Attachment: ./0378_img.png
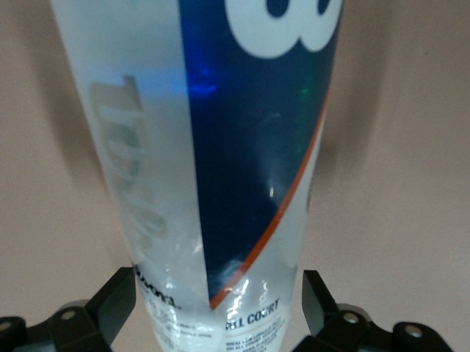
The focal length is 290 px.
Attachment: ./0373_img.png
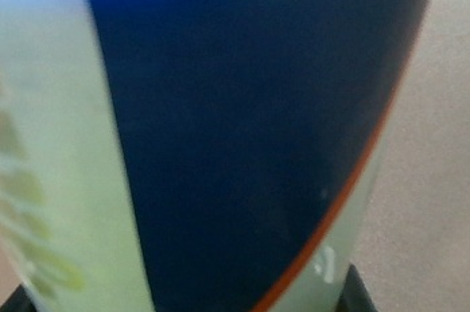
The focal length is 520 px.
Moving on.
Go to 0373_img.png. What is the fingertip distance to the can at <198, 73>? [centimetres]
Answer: approx. 12.0cm
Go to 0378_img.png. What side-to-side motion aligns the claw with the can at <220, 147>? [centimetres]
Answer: right: 0.7cm
